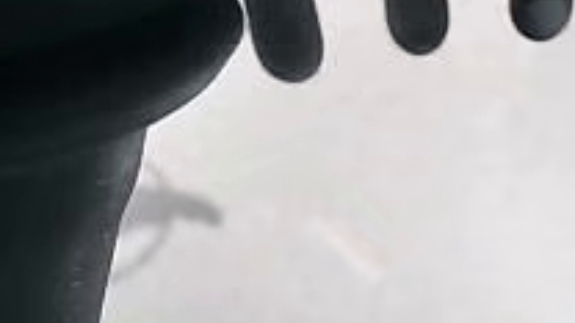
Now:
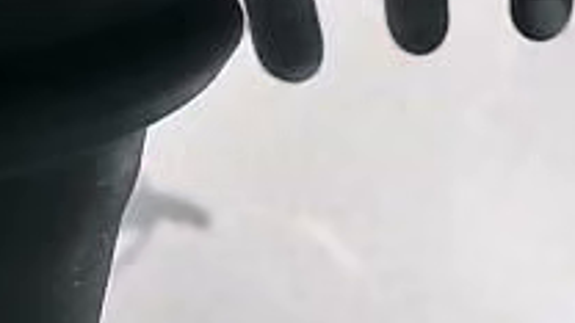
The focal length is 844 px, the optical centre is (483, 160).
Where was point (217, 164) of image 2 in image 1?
[229, 162]
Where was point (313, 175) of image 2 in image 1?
[328, 177]
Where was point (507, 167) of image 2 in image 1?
[520, 171]
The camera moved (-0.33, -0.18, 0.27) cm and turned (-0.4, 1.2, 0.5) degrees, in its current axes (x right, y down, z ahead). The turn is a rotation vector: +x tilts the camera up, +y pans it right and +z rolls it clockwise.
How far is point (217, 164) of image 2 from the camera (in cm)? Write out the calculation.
In image 1: (229, 162)
Lens distortion: small
With the camera's turn undone = (229, 162) rotated by (0.4, -1.2, -0.5) degrees = (210, 158)
Parallax in x = 210 - 217 = -7 px, too small to triangulate
Estimated depth: about 62.1 cm
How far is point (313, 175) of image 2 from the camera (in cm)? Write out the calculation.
In image 1: (328, 177)
Lens distortion: small
With the camera's turn undone = (328, 177) rotated by (0.4, -1.2, -0.5) degrees = (310, 173)
Parallax in x = 310 - 313 = -3 px, too small to triangulate
Estimated depth: about 61.8 cm
